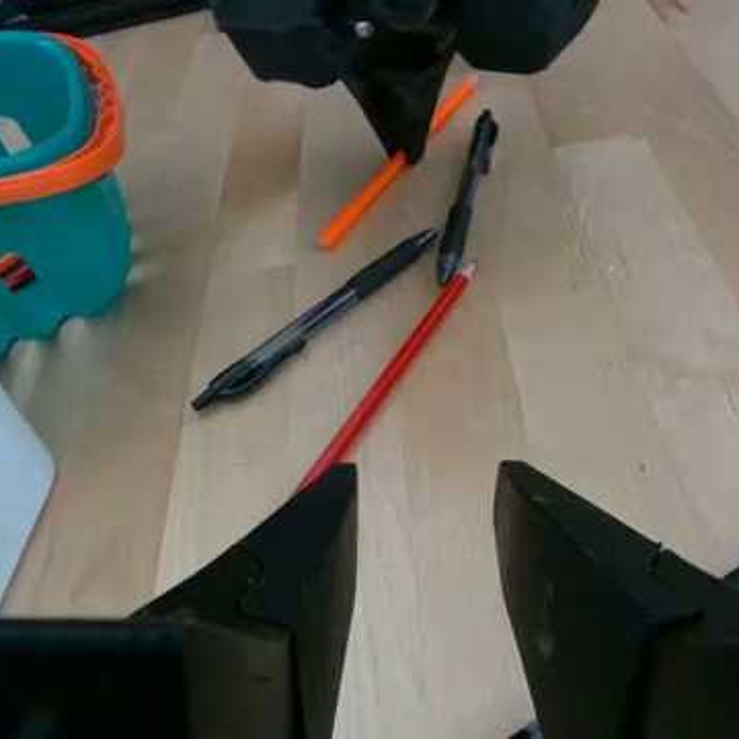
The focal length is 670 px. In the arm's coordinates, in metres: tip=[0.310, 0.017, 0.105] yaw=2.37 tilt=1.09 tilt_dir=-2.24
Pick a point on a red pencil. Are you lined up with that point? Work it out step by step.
Red pencil: pixel (343, 442)
Going straight down, the gripper lands at: (482, 704)
Offset right in the image ≈ -0.043 m
Offset up in the image ≈ 0.097 m
Image right, in the arm's axes = (cos(yaw), sin(yaw)) = (cos(2.37), sin(2.37)) = (-0.717, 0.697)
Image up, in the arm's axes = (-sin(yaw), cos(yaw)) = (-0.697, -0.717)
Move = offset right * image right + offset up * image up = -0.043 * (-0.717, 0.697) + 0.097 * (-0.697, -0.717) = (-0.037, -0.100) m
Goal = tip + move = (0.310, 0.017) + (-0.037, -0.100) = (0.273, -0.083) m
Length of the move = sqrt((-0.037)^2 + (-0.100)^2) = 0.107 m
Lined up (within 0.02 m)? 0.107 >= 0.02, so no
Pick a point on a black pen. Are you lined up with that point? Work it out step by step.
Black pen: pixel (489, 130)
Going straight down, the gripper lands at: (482, 704)
Offset right in the image ≈ 0.039 m
Offset up in the image ≈ 0.290 m
Image right, in the arm's axes = (cos(yaw), sin(yaw)) = (cos(2.37), sin(2.37)) = (-0.717, 0.697)
Image up, in the arm's axes = (-sin(yaw), cos(yaw)) = (-0.697, -0.717)
Move = offset right * image right + offset up * image up = 0.039 * (-0.717, 0.697) + 0.290 * (-0.697, -0.717) = (-0.230, -0.181) m
Goal = tip + move = (0.310, 0.017) + (-0.230, -0.181) = (0.080, -0.164) m
Length of the move = sqrt((-0.230)^2 + (-0.181)^2) = 0.293 m
Lined up (within 0.02 m)? 0.293 >= 0.02, so no
